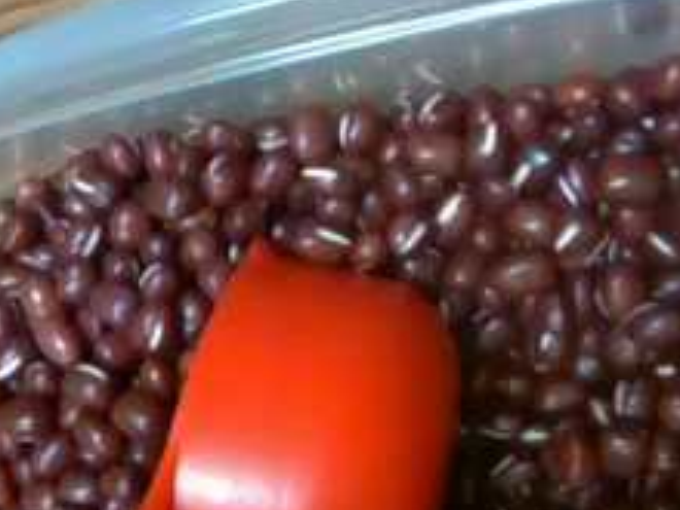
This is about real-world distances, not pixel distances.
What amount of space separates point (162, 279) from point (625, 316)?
0.06m

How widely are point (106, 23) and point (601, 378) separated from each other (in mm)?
80

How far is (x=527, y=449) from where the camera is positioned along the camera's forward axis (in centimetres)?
14.9

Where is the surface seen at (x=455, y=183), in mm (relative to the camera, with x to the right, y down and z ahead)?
(15, -9, 145)

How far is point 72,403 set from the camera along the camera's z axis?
0.15m

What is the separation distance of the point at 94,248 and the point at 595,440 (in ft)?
0.25

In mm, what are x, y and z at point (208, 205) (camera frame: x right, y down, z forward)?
(-20, -7, 151)

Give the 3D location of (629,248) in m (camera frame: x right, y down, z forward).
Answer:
(0.035, 0.000, 0.140)

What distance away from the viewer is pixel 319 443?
12.8cm

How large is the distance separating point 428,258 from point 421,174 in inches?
0.45

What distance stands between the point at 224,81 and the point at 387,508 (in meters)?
0.07

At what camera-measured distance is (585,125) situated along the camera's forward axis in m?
0.14

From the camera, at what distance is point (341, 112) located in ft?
0.53

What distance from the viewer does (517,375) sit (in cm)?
14.6

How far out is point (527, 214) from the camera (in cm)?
14.1

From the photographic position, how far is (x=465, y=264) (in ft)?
0.47

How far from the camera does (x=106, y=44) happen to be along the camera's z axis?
118 mm
